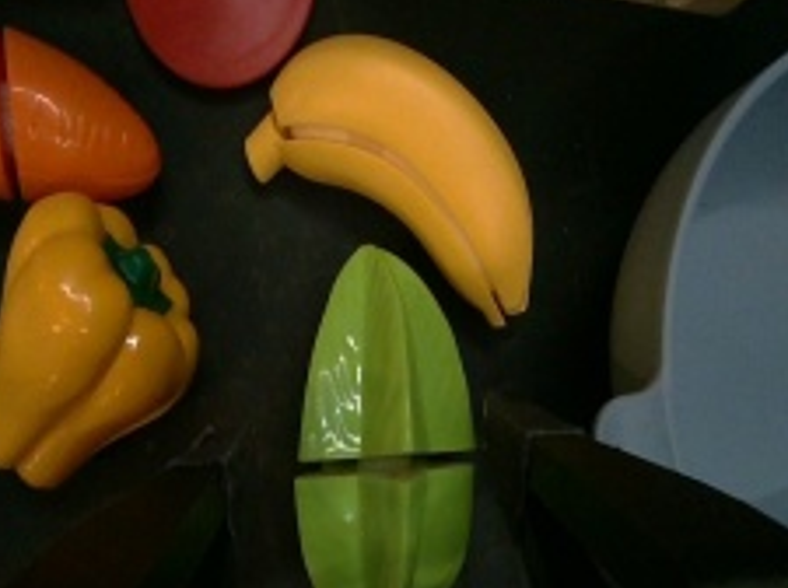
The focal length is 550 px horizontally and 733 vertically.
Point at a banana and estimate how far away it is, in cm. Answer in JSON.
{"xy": [425, 152], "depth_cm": 14.9}
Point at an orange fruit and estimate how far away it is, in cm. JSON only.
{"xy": [15, 110], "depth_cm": 13.7}
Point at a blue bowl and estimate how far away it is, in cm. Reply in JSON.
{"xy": [719, 264], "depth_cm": 18.1}
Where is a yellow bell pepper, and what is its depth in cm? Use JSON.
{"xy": [78, 344], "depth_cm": 12.3}
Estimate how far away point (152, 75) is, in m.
0.17
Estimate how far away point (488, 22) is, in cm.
18.4
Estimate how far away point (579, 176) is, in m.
0.18
